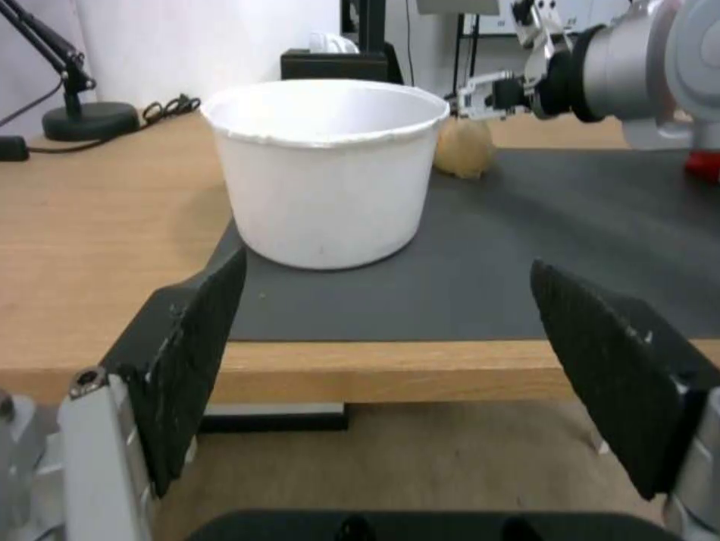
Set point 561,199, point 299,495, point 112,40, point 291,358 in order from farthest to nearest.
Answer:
point 299,495 → point 112,40 → point 561,199 → point 291,358

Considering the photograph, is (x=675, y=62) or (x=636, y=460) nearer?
(x=636, y=460)

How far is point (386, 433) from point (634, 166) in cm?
92.6

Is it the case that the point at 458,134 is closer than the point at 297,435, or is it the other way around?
the point at 458,134

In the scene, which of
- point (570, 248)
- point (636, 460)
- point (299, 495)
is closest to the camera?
point (636, 460)

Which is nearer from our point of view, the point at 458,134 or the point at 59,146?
the point at 458,134

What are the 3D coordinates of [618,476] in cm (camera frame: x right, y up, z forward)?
(80.1, -47.8, 112.7)

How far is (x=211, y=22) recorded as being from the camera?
2.514 ft

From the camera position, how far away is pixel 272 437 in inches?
48.10

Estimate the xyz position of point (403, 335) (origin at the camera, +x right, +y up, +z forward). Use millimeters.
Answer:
(32, -36, 273)

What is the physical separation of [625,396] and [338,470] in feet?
3.76

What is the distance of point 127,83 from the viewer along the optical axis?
79.9 cm

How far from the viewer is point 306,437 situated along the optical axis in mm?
1221

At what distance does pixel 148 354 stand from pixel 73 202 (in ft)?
1.57

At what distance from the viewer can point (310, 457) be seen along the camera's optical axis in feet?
3.82

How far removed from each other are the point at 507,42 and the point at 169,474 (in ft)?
11.19

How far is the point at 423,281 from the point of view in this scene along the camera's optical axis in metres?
0.32

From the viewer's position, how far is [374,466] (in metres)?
1.14

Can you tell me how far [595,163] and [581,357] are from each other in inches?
21.34

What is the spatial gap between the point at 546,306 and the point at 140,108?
93.0 centimetres

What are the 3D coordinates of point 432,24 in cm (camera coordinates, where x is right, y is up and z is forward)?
(56.4, 143.5, 285.8)

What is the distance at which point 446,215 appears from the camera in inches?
16.25

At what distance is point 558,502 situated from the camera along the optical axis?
105.9 cm
